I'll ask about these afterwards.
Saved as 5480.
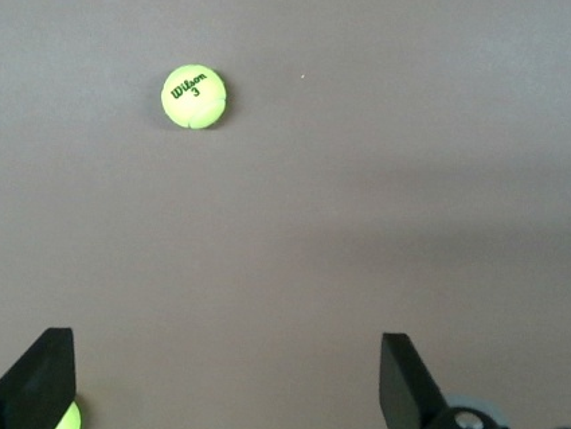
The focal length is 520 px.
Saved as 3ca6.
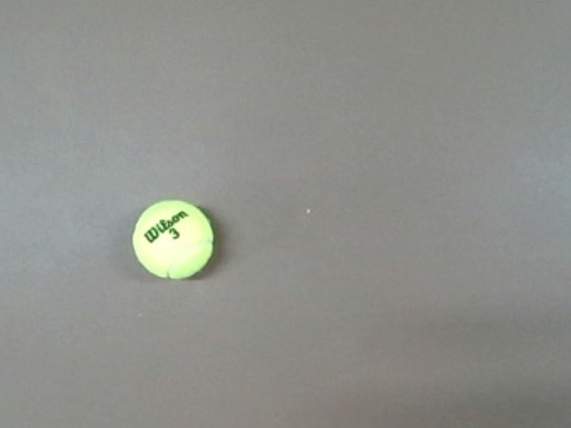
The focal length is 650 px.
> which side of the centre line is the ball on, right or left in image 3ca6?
Left.
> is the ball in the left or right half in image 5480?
Left.
